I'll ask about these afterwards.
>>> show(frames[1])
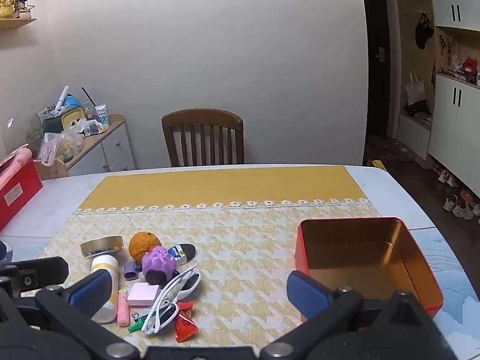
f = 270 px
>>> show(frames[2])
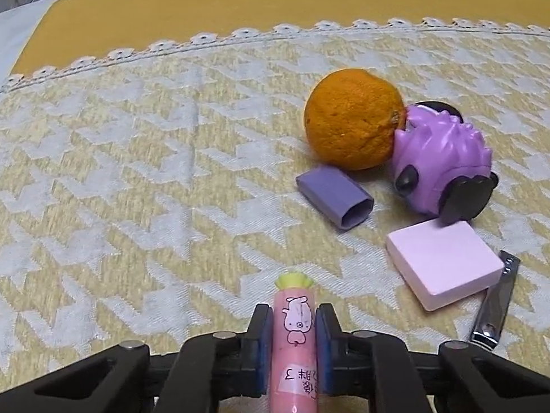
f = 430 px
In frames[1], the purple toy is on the left.
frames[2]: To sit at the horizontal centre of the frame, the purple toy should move left.
